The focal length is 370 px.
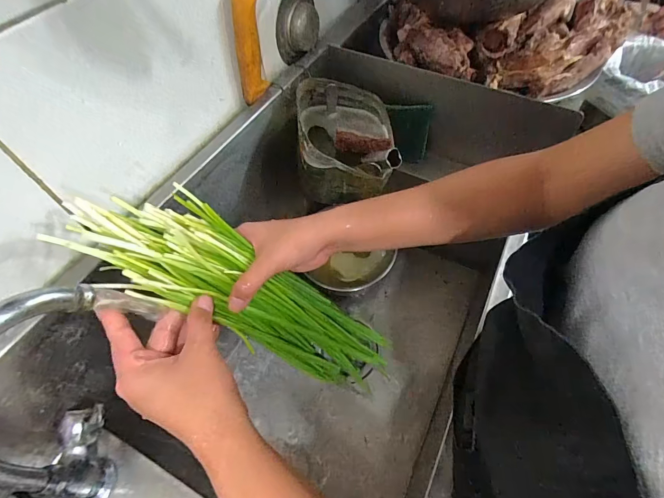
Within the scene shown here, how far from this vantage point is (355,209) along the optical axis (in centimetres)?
36.9

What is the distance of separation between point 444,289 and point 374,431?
27.9 cm

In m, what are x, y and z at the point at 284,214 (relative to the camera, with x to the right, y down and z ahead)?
(-0.083, -0.065, 0.694)

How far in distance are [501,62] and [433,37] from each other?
0.359 ft

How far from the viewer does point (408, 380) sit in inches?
24.16

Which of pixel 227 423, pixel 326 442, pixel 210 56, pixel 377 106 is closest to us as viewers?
pixel 227 423

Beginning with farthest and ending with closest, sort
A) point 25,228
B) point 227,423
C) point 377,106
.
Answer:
point 377,106 > point 25,228 > point 227,423

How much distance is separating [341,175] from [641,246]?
37.1cm

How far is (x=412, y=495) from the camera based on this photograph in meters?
0.535

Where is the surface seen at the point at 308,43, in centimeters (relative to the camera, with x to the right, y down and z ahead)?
(-3.3, -30.1, 53.3)

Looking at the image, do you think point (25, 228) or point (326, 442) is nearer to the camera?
point (25, 228)

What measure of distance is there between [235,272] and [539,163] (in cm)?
29.7

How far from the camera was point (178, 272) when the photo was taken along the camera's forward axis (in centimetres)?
33.7

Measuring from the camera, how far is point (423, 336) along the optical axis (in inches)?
25.88

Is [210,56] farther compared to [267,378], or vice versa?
[267,378]

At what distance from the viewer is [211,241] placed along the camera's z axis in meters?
0.345

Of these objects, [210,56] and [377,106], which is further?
[377,106]

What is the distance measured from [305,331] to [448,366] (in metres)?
0.332

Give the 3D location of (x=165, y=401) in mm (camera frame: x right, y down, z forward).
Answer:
(-114, 106, 276)

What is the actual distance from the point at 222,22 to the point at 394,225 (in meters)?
0.298

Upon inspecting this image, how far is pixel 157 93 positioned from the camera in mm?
386

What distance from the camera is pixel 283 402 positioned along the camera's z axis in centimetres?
62.2

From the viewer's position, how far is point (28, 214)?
0.327 meters
